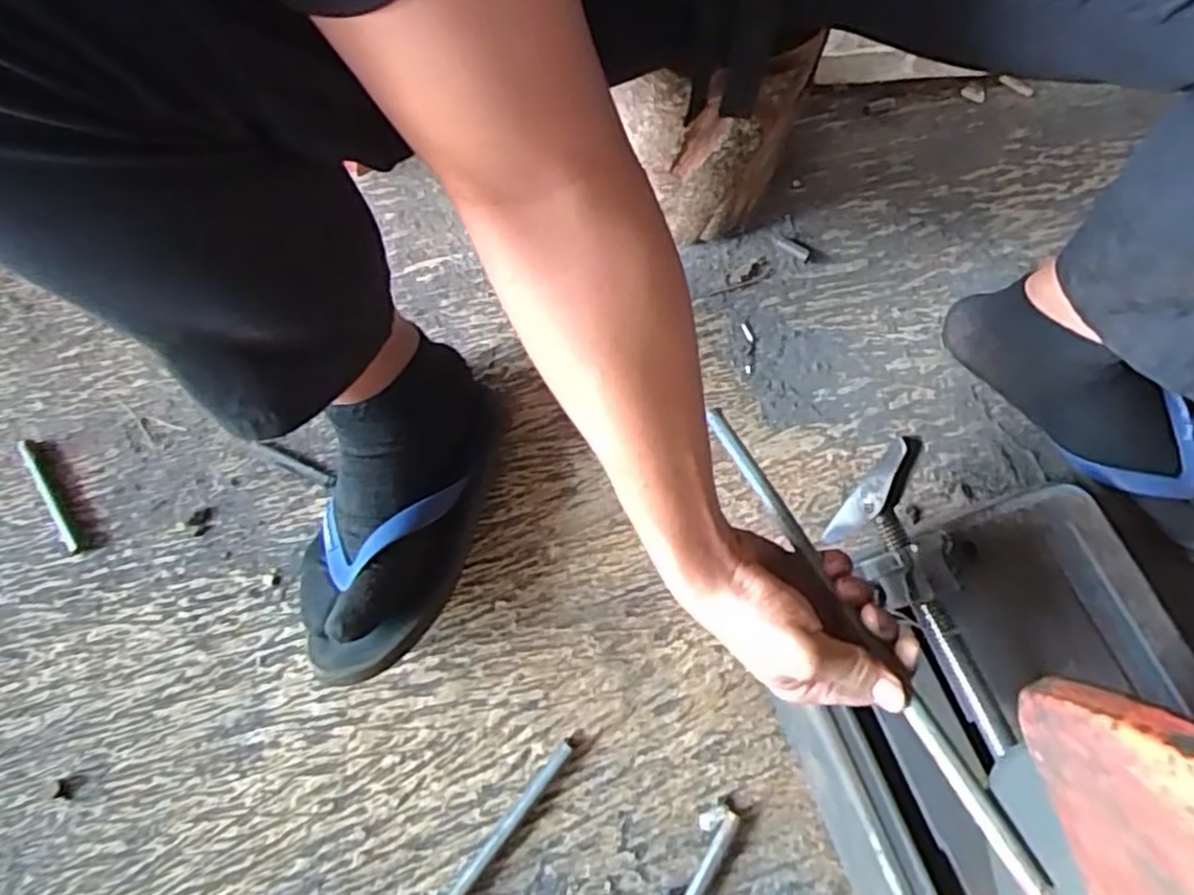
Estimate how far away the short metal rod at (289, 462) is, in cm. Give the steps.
Edges: (253, 441), (335, 483)
Real size ≈ 7.5 cm
Size in the image = sqrt((335 - 253)^2 + (483 - 441)^2) = 92 px
Focal length ≈ 720 px
Distance from the camera = focal length * real size / size in the image = 720 * 7.5 / 92 = 58.7 cm
